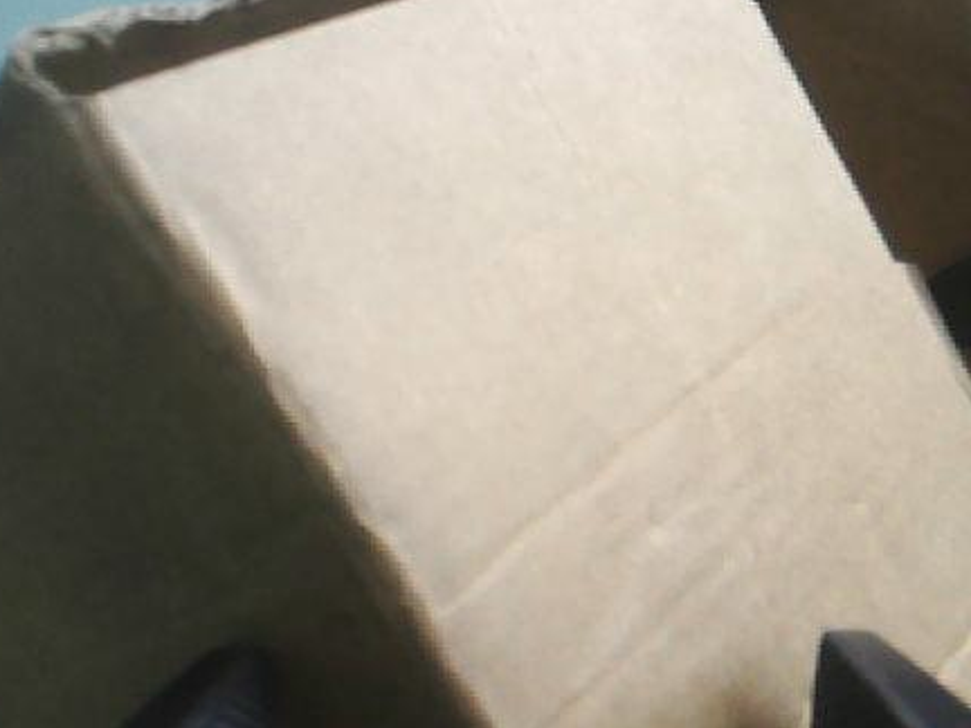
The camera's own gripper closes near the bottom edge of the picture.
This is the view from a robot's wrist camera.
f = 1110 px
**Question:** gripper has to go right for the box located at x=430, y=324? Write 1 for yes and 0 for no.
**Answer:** 0

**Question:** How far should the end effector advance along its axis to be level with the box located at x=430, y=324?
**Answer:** Around 0.011 m forward.

